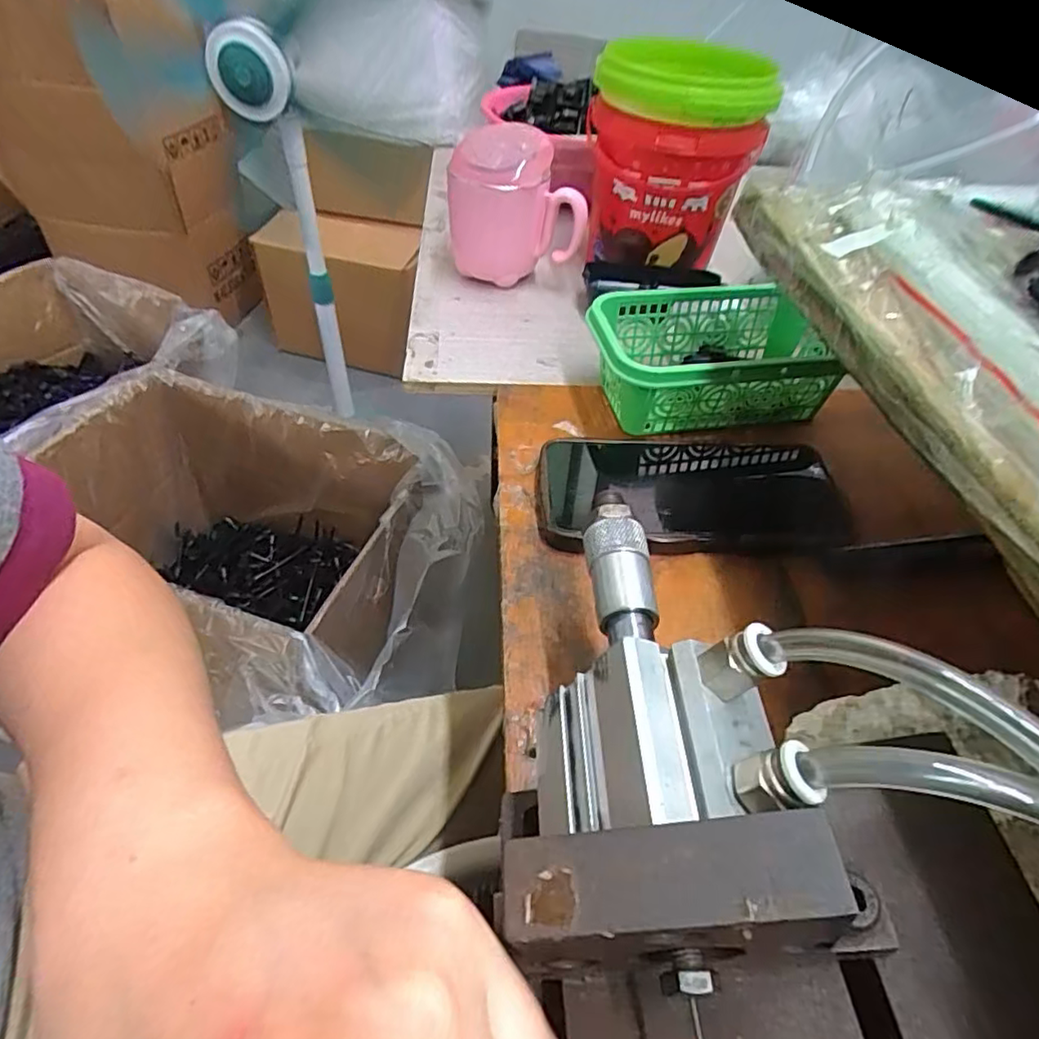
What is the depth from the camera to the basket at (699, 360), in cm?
39.5
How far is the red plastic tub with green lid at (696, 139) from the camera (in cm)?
49.7
